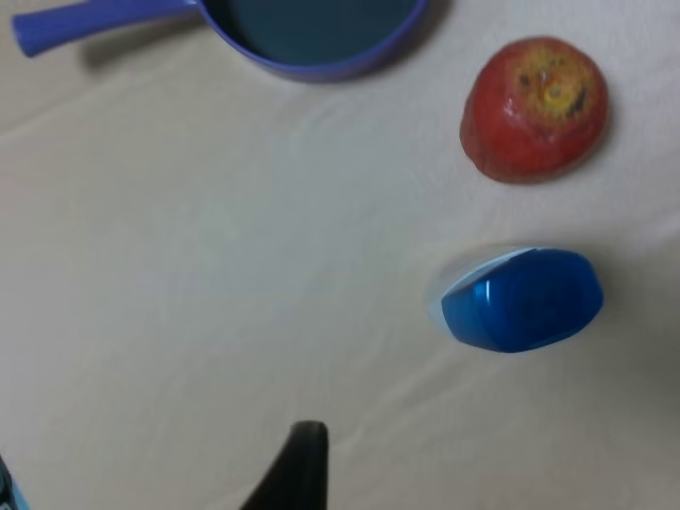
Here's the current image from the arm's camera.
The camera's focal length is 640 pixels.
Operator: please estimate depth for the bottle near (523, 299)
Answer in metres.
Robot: Looks like 0.228 m.
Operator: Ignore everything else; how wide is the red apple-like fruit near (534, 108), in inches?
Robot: 2.7 in or so.
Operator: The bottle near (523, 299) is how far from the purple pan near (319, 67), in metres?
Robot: ~0.201 m
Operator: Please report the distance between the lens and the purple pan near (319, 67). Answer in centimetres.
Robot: 36.7 cm, roughly.
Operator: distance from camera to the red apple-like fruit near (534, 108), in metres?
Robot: The depth is 0.319 m.
